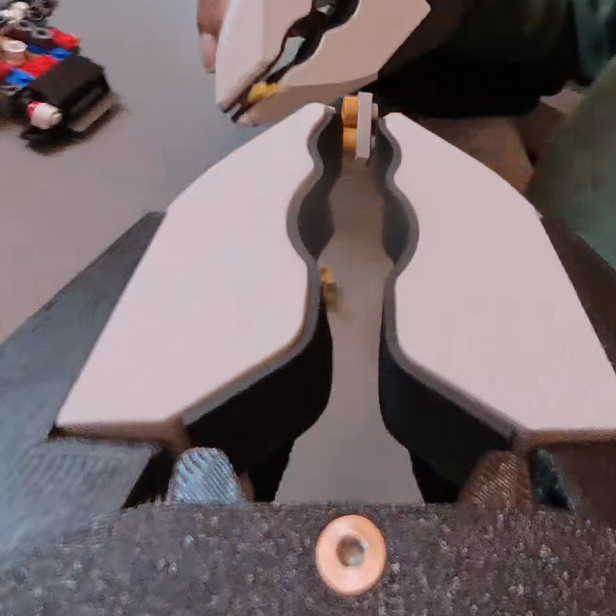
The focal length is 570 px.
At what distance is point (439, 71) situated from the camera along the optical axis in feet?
1.230

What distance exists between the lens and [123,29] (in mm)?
297

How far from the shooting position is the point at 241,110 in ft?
0.596

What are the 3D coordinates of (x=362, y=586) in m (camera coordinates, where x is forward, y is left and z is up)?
(0.056, -0.005, -0.022)

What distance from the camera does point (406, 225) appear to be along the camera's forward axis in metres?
0.091

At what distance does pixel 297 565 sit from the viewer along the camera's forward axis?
5.6 cm

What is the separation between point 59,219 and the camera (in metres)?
0.223

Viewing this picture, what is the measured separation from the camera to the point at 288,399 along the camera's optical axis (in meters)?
0.075

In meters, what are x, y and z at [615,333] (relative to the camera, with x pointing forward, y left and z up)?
(0.074, -0.040, -0.003)

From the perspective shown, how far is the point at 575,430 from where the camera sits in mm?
66

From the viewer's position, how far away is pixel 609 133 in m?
0.286
